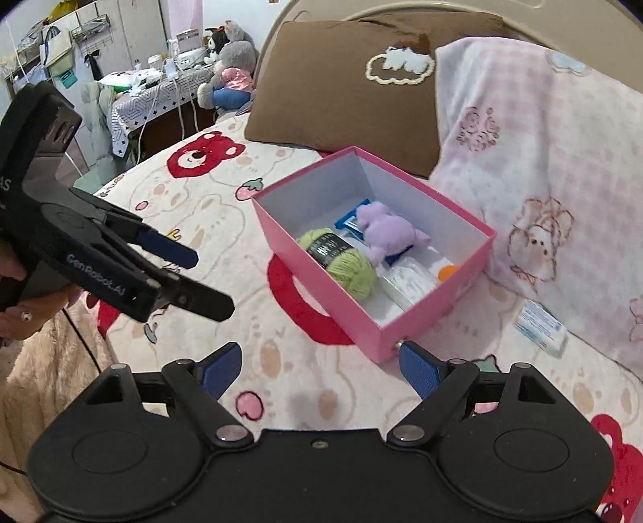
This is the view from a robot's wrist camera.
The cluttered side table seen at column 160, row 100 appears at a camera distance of 1.029 m.
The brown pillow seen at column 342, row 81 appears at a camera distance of 0.540 m.
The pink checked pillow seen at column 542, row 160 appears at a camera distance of 0.302 m.
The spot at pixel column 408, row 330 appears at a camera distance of 0.322 m.
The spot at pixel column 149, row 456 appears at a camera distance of 0.045 m.
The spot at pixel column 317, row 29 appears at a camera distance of 0.573 m.
